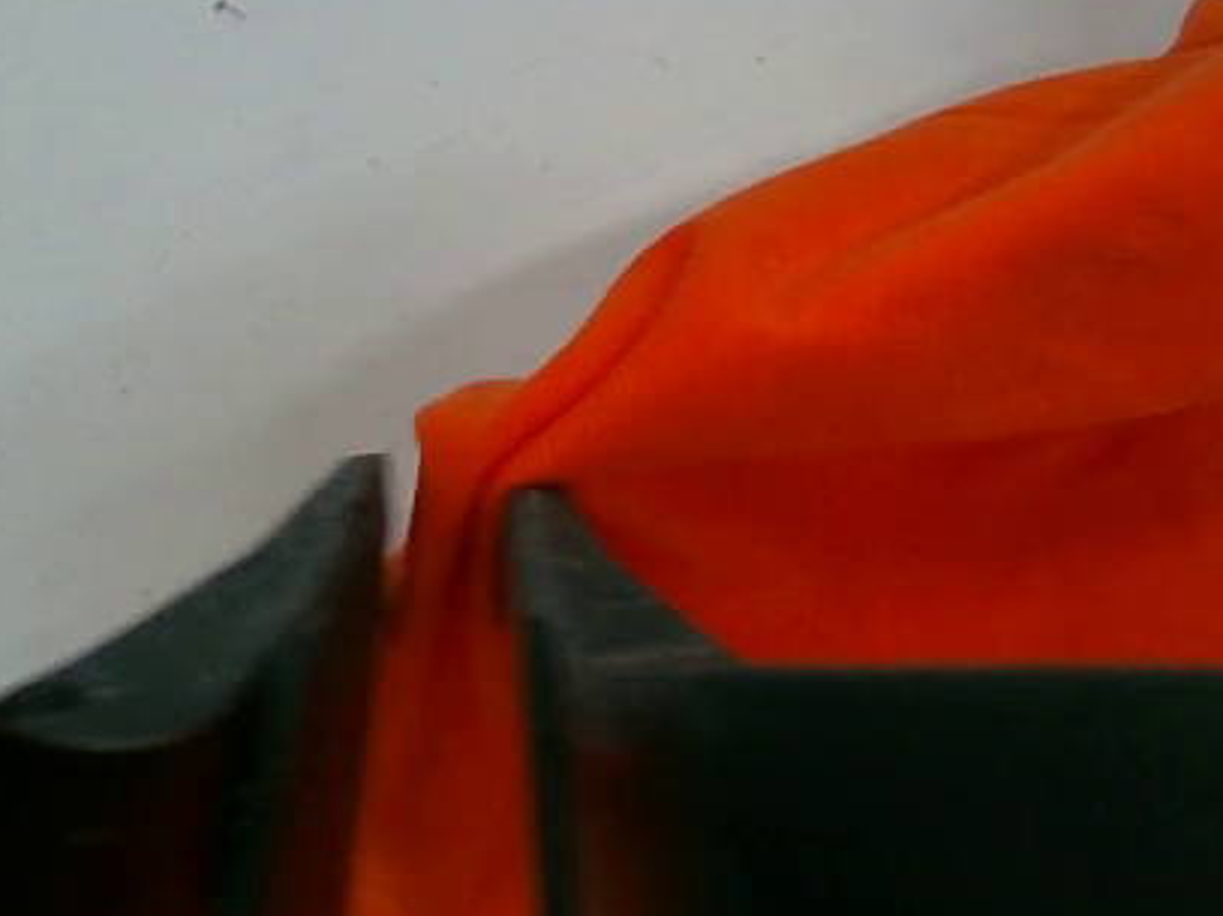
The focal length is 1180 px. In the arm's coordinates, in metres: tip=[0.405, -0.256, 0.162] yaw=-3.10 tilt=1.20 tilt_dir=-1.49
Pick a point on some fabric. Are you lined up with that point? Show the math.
Fabric: at (963, 391)
Where the gripper would land if lowered vertically: (454, 501)
Offset right in the image ≈ 0.067 m
Offset up in the image ≈ 0.014 m
Image right, in the arm's axes = (cos(yaw), sin(yaw)) = (cos(-3.10), sin(-3.10)) = (-0.999, -0.042)
Image up, in the arm's axes = (-sin(yaw), cos(yaw)) = (0.042, -0.999)
Move = offset right × image right + offset up × image up = 0.067 × (-0.999, -0.042) + 0.014 × (0.042, -0.999) = (-0.066, -0.017) m
Target = tip + move = (0.405, -0.256) + (-0.066, -0.017) = (0.339, -0.273) m
Length of the move = √((-0.066)² + (-0.017)²) = 0.068 m
Lined up (within 0.02 m)? 0.068 ≥ 0.02, so no
